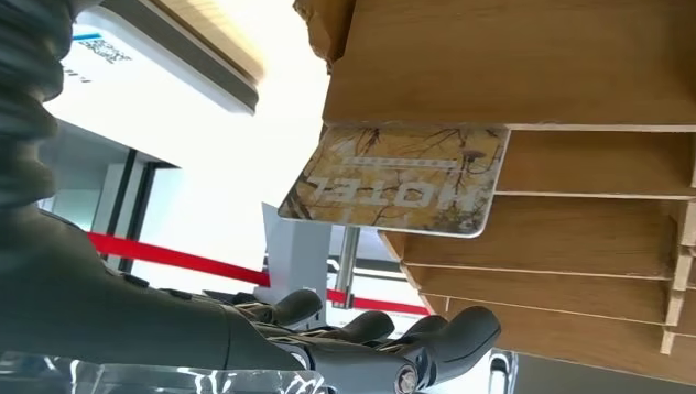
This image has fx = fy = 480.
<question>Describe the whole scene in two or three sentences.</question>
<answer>A dark robotic hand reaches in from the left, below a brown card printed with HOTEL that appears upside down. A wooden structure with several compartments fills the right side. Behind them is a bright indoor space with a red band running across it.</answer>
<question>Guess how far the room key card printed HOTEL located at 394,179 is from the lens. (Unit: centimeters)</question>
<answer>11.8</answer>
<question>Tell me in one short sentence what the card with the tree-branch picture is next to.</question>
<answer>The card is next to the wooden compartments.</answer>
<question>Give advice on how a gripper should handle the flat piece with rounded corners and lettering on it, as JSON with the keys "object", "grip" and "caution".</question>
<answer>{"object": "HOTEL card", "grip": "pinch it lightly by its opposite faces near a free edge", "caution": "avoid bending it or knocking it against the wooden slots"}</answer>
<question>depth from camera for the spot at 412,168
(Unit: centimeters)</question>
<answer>11.9</answer>
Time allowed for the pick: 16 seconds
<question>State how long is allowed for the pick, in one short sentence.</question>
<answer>The pick is allowed 16 seconds.</answer>
